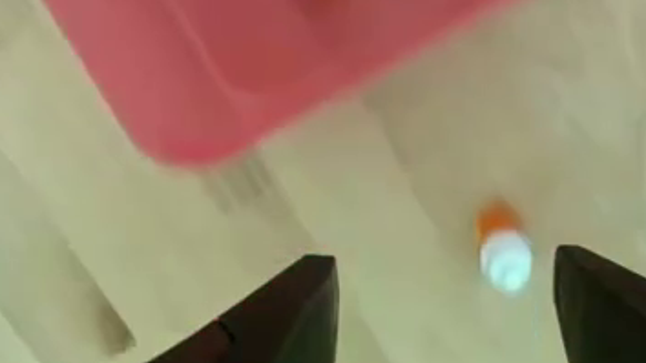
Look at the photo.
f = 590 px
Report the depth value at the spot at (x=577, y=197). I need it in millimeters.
225 millimeters.
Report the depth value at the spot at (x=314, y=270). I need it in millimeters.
93 millimeters.
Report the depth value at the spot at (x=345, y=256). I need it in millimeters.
247 millimeters.
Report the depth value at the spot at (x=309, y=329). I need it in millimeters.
80 millimeters.
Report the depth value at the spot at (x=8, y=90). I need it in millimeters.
248 millimeters.
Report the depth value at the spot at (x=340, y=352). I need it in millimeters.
260 millimeters.
